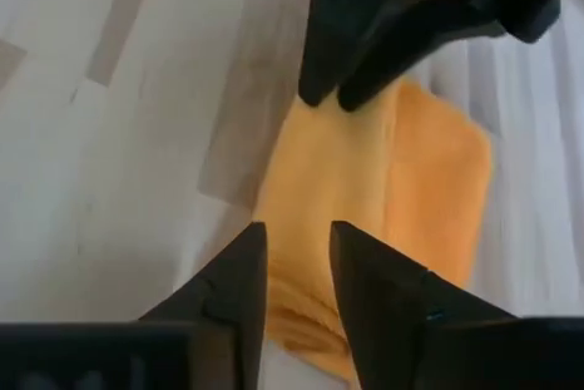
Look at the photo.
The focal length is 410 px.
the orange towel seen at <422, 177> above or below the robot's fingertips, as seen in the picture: Above
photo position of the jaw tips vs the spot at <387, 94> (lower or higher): Lower
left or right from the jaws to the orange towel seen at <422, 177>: Right
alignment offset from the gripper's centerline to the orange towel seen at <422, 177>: Right 8.2 centimetres and down 3.2 centimetres
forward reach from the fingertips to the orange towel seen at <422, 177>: 11.8 centimetres
